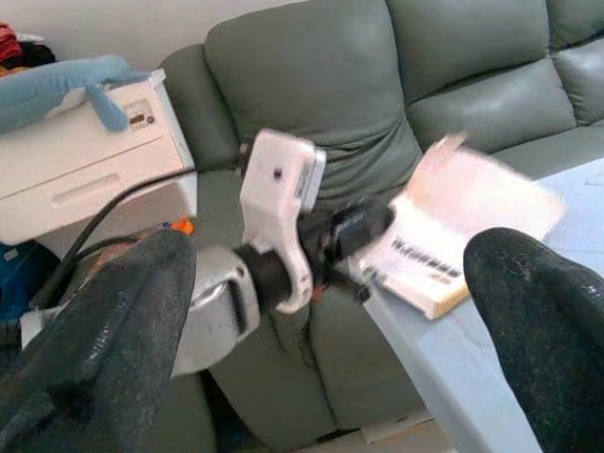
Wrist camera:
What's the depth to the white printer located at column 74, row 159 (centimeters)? 86.0cm
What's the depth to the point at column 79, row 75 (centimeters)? 81.3cm
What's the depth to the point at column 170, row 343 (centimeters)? 8.4cm
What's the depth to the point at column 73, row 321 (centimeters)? 6.5cm
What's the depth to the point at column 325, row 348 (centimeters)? 79.3cm
